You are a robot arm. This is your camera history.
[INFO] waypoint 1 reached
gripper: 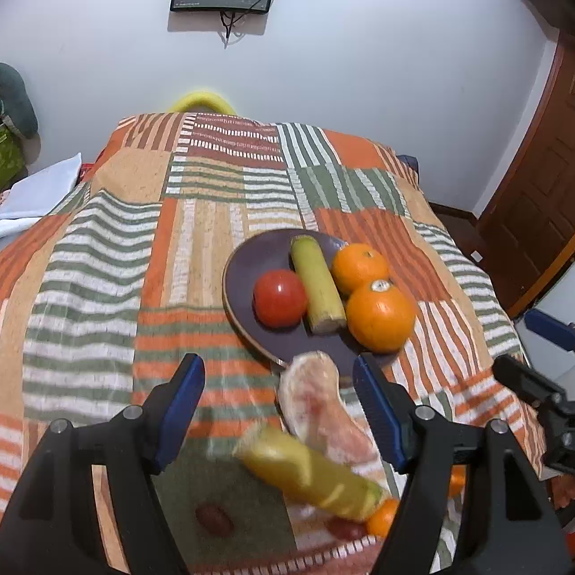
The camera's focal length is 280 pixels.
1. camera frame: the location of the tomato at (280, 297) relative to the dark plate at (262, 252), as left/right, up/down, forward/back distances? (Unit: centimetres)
1.9 right, 4.5 down and 7.2 back
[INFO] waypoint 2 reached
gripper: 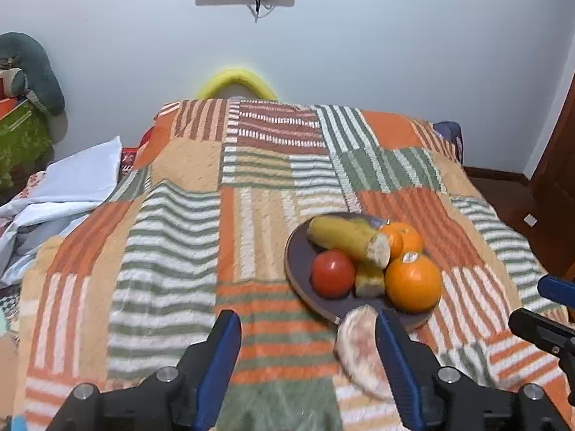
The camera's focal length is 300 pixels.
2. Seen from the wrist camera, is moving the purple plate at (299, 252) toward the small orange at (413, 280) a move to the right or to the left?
right
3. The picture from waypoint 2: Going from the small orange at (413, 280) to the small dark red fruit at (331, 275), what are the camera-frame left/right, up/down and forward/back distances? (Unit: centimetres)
8.5 left, 0.5 up and 0.7 forward
